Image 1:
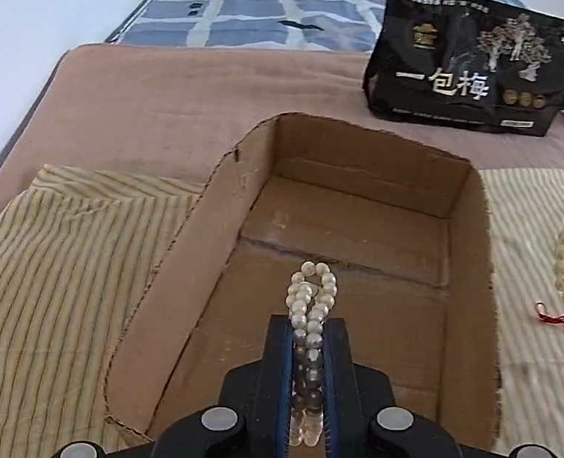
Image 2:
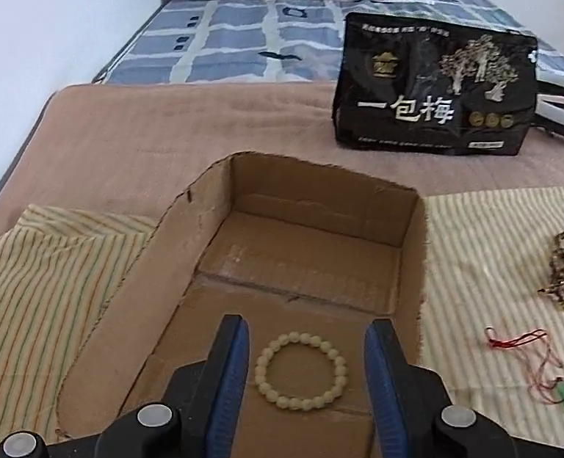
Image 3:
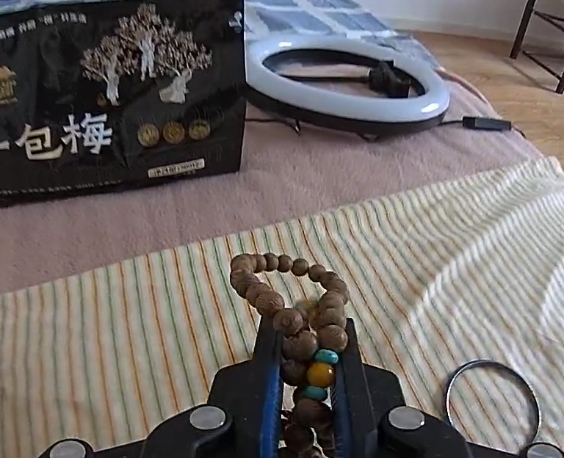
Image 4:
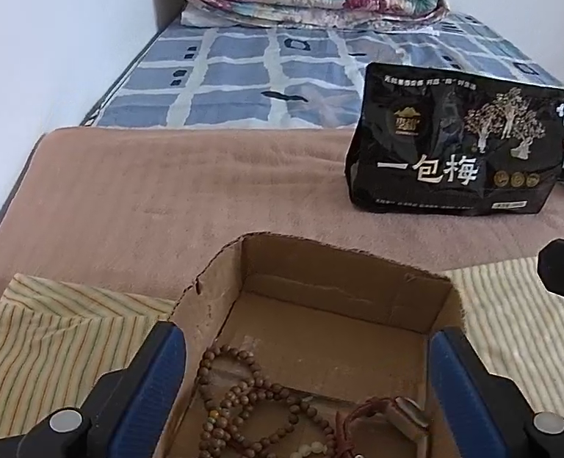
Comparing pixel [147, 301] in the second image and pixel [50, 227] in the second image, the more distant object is pixel [50, 227] in the second image.
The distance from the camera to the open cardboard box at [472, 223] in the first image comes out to 29.4 cm.
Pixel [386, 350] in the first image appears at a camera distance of 26.5 cm.
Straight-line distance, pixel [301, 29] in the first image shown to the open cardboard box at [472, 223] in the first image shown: 51.0 cm.
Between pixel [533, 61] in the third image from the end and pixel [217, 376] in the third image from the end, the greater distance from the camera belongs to pixel [533, 61] in the third image from the end.
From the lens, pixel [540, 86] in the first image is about 44.1 cm away.
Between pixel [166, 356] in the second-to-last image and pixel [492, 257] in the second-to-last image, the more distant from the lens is pixel [492, 257] in the second-to-last image.
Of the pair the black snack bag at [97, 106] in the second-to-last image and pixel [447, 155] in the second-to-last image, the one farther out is pixel [447, 155] in the second-to-last image.
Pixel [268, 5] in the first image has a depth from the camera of 78.6 cm.
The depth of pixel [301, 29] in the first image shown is 67.9 cm.
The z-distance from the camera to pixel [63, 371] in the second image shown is 27.5 cm.
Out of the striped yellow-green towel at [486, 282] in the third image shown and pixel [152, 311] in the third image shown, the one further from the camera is the striped yellow-green towel at [486, 282] in the third image shown.
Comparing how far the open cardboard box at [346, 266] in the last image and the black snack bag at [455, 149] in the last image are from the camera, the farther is the black snack bag.
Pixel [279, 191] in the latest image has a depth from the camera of 48.6 cm.
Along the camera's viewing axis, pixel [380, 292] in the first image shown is 29.6 cm out.
